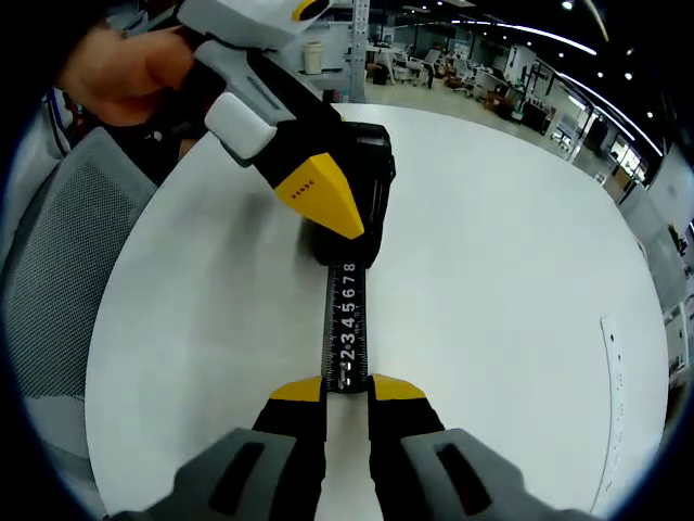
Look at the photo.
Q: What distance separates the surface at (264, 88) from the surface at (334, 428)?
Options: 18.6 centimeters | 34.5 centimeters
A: 18.6 centimeters
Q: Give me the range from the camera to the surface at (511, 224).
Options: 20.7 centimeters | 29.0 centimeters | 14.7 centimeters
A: 20.7 centimeters
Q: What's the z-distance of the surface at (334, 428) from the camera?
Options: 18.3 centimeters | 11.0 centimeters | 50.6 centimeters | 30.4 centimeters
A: 11.0 centimeters
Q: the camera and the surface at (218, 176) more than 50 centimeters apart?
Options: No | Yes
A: No
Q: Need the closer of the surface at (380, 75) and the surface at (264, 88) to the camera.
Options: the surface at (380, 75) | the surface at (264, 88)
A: the surface at (264, 88)
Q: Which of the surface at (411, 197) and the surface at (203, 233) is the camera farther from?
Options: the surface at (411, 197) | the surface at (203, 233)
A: the surface at (411, 197)
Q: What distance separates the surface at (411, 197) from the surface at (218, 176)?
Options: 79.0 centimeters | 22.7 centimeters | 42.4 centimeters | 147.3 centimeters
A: 22.7 centimeters
